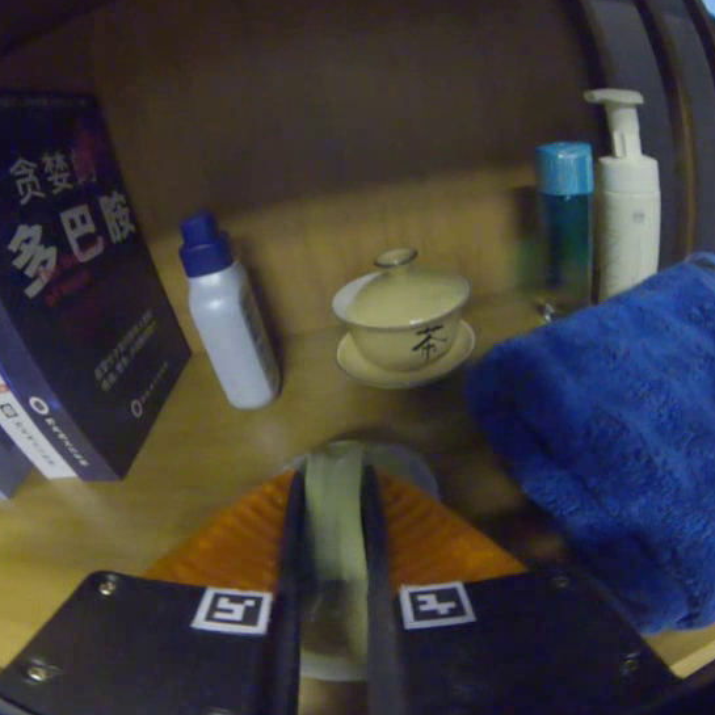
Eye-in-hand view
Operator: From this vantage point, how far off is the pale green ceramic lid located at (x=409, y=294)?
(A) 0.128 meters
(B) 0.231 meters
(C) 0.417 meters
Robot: B
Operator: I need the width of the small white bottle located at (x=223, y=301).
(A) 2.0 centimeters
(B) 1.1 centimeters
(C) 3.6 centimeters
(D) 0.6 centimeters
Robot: C
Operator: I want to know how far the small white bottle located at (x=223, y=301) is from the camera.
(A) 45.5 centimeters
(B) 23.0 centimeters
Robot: B
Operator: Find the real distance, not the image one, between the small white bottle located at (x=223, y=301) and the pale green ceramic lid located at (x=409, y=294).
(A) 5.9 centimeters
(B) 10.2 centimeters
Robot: B
